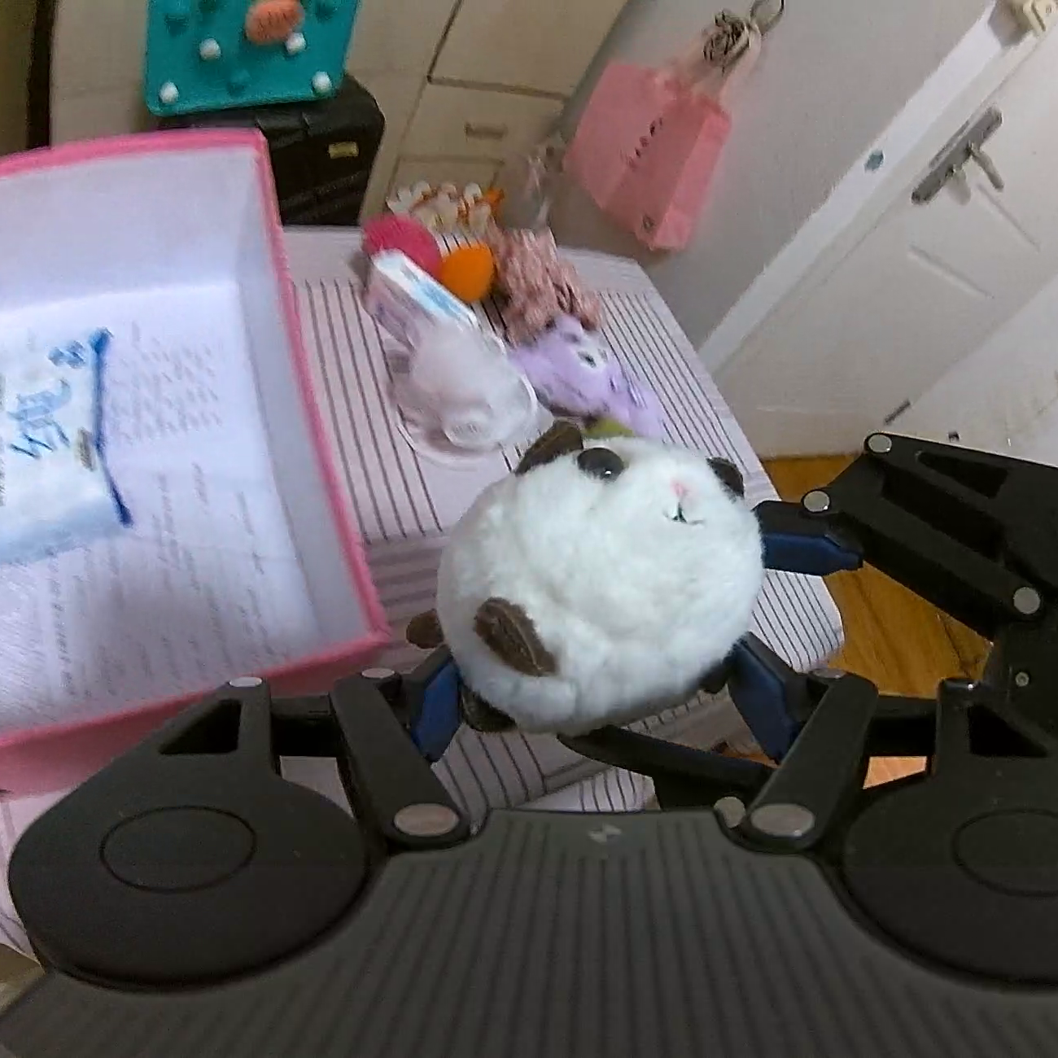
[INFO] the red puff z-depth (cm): 33.6
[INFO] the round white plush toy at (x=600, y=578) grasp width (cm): 6.1
